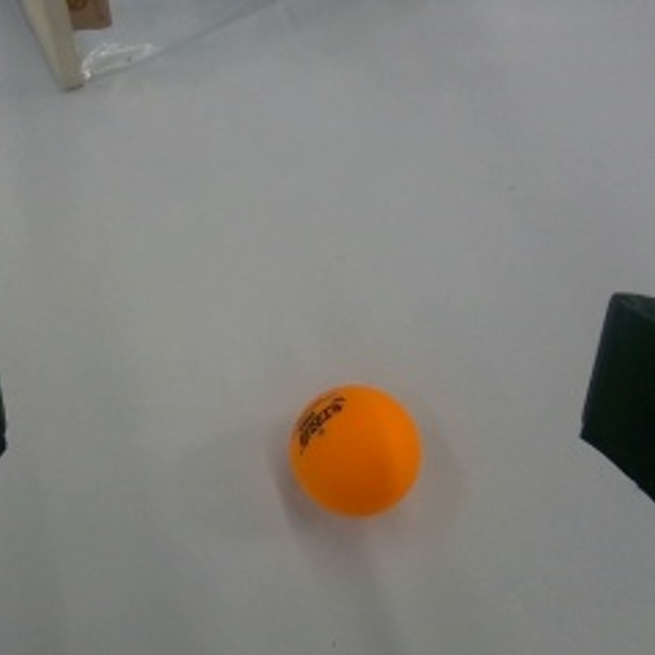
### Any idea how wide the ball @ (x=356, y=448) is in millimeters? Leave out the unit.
39

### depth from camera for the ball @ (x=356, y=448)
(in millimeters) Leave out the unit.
169

